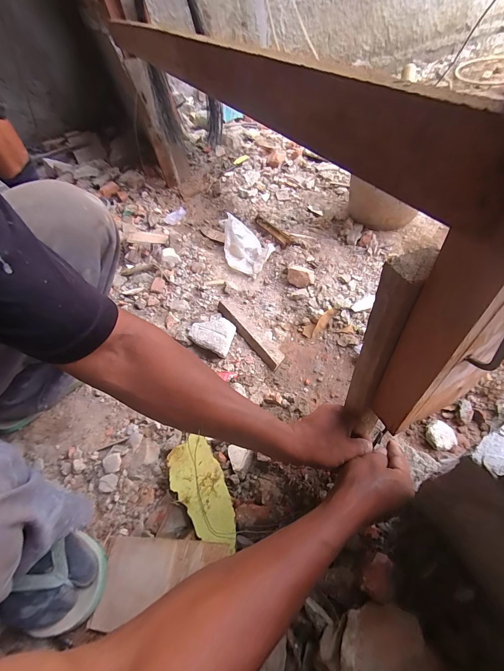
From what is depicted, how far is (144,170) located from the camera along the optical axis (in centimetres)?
116.1

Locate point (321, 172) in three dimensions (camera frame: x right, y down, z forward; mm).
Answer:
(236, -558, 988)

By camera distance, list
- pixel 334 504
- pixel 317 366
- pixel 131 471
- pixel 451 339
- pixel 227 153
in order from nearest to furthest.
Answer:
pixel 451 339, pixel 334 504, pixel 131 471, pixel 317 366, pixel 227 153

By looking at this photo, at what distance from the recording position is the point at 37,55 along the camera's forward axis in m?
1.181

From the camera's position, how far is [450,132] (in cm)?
13.9

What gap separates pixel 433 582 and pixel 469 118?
0.461 m

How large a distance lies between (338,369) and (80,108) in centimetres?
162.9

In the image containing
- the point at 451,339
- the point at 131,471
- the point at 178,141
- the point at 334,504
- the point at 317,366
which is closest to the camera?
the point at 451,339

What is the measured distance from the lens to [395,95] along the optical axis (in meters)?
0.152

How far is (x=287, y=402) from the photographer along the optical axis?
525 millimetres

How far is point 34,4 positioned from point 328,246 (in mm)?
1471

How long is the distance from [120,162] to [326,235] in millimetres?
897

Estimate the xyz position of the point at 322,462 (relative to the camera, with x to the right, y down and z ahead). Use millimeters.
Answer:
(84, 151, 345)

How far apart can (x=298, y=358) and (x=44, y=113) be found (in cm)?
162.4

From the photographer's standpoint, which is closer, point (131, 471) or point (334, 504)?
point (334, 504)

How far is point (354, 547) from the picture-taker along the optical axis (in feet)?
1.253

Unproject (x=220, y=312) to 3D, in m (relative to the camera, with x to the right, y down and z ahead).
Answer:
(-0.074, -0.055, 0.685)

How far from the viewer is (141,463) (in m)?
0.487

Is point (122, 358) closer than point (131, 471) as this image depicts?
Yes

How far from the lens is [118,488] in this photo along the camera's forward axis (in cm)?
47.4

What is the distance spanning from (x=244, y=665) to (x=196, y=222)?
99.1 centimetres

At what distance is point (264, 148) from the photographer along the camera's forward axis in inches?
43.66

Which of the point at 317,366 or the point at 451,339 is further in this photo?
the point at 317,366
